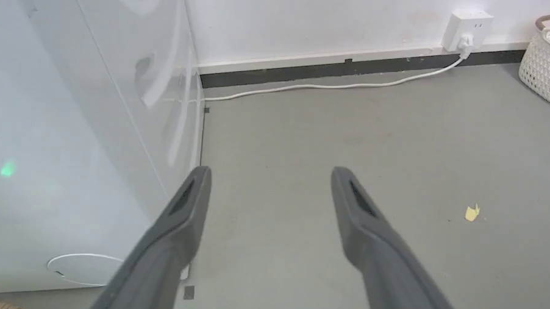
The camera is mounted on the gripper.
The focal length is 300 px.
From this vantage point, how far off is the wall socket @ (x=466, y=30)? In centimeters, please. 75.4
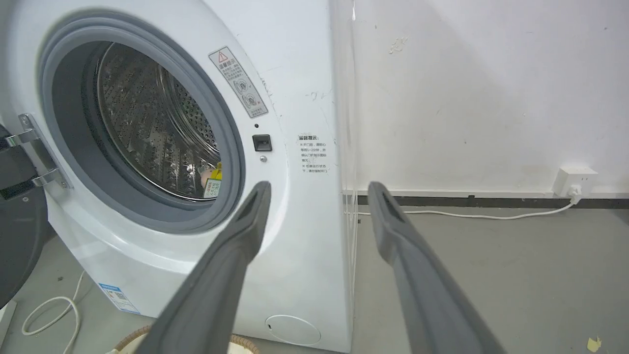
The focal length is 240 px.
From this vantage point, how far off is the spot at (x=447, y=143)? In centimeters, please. 75.4
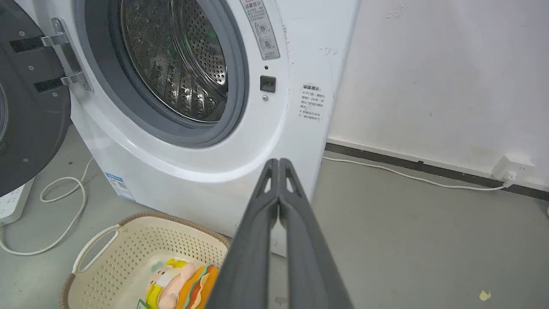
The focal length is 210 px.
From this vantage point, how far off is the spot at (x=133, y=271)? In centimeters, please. 51.7
